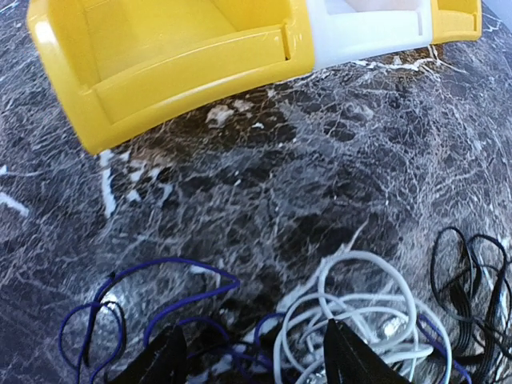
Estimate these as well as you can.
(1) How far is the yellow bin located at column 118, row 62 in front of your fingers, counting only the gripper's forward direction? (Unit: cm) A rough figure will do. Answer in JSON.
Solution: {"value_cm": 11}
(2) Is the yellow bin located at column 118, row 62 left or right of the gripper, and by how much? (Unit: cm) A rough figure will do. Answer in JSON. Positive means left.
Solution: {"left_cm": 9}
